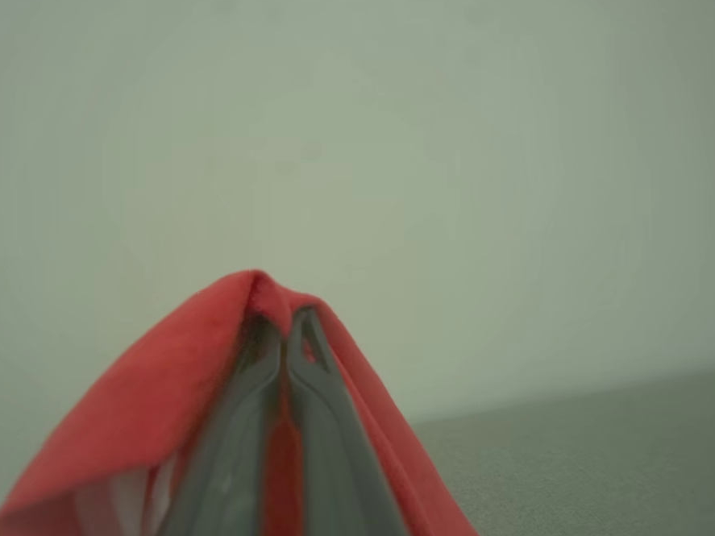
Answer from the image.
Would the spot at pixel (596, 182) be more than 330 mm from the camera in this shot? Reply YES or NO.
YES
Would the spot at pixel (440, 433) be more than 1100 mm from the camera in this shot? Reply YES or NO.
NO
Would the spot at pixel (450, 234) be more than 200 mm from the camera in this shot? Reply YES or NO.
YES
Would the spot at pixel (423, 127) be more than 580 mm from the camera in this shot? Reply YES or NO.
NO
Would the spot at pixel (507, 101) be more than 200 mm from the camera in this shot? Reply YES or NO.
YES
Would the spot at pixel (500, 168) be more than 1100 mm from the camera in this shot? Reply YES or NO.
NO
